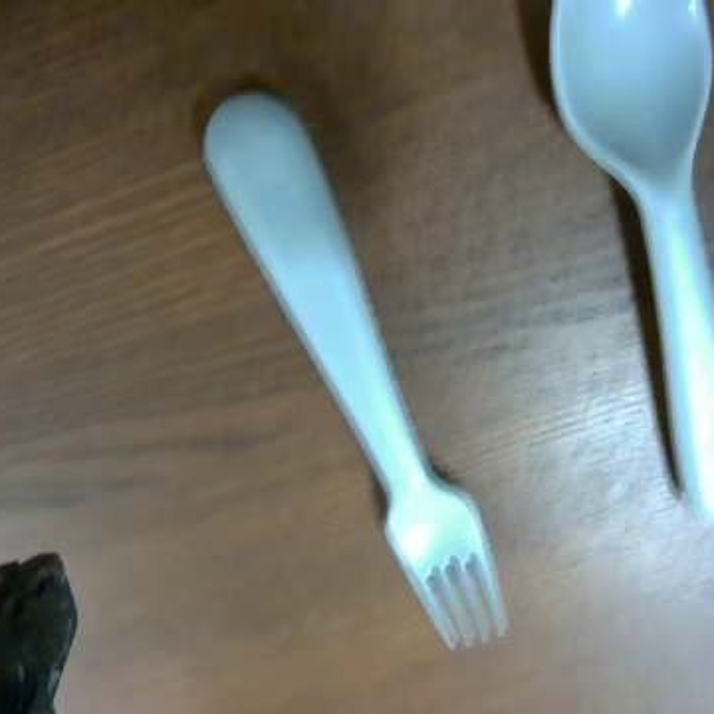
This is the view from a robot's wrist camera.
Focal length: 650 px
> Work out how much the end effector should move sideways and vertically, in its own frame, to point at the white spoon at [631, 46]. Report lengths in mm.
51 mm to the right and 74 mm up
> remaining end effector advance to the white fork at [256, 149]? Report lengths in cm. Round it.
7 cm
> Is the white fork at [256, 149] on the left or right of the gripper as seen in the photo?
Left
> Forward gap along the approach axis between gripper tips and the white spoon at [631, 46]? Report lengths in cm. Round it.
7 cm
